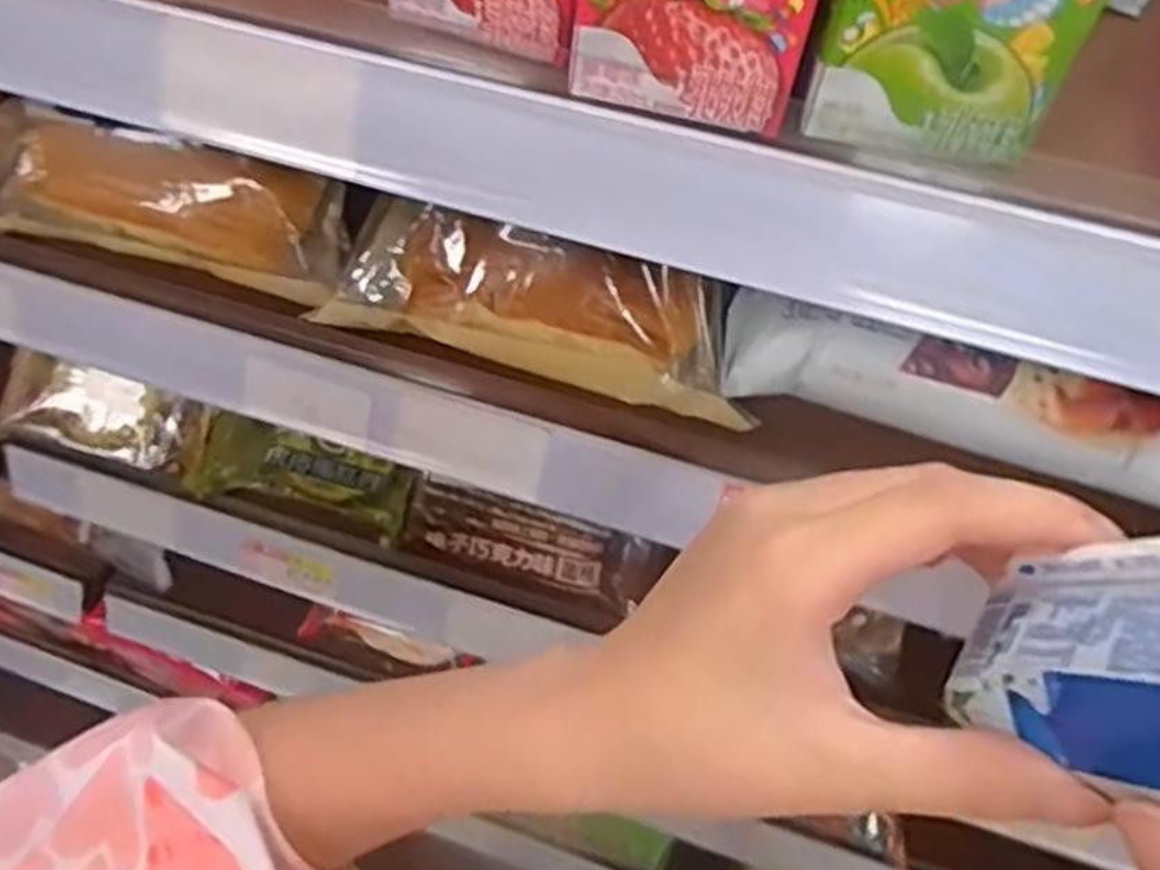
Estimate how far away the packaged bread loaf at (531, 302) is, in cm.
41.9
